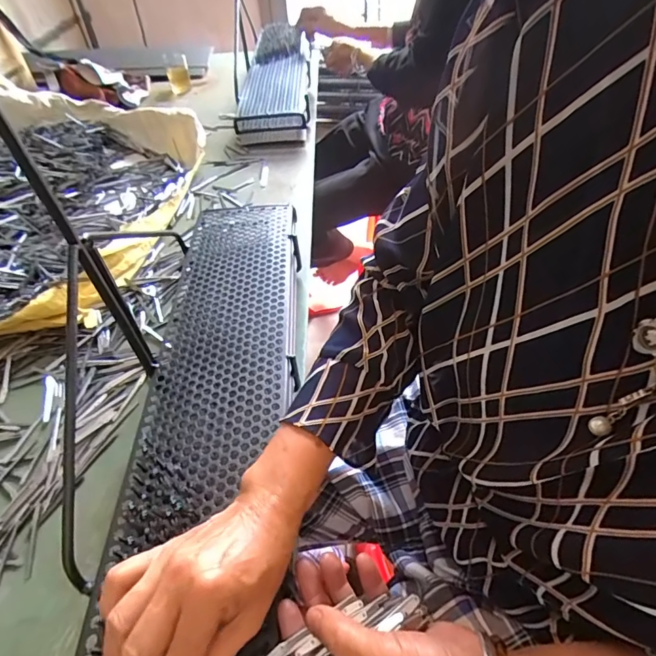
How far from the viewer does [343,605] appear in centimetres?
29.1

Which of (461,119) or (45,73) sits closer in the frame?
(461,119)

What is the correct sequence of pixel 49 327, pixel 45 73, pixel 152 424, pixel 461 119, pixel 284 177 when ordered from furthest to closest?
pixel 45 73
pixel 284 177
pixel 49 327
pixel 152 424
pixel 461 119

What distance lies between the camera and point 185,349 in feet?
1.59

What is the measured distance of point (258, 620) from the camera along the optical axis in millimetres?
269

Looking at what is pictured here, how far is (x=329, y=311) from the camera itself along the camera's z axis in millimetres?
1449

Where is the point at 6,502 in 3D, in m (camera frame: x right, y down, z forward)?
(-0.337, 0.182, 0.459)

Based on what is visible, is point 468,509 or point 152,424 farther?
point 152,424

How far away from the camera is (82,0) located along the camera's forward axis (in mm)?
2028

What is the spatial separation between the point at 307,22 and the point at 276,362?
1100 mm

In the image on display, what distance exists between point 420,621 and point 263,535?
0.12m

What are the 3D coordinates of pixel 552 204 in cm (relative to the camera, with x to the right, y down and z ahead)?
(11.6, -6.3, 22.6)

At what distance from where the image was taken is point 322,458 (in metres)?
0.32

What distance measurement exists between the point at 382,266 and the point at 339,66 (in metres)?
0.87

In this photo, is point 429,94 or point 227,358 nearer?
point 227,358

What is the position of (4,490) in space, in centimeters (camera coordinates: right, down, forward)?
(-34.2, 17.2, 46.3)

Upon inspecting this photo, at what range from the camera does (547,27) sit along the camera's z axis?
20.5 centimetres

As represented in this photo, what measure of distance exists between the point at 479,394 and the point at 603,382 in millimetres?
88

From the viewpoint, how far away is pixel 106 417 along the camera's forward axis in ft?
1.68

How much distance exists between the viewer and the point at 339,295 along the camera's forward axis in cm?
147.2

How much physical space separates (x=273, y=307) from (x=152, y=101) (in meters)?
1.05

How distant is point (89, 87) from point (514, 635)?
1.57 m

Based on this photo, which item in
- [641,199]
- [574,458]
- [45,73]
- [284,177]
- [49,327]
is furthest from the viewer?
[45,73]
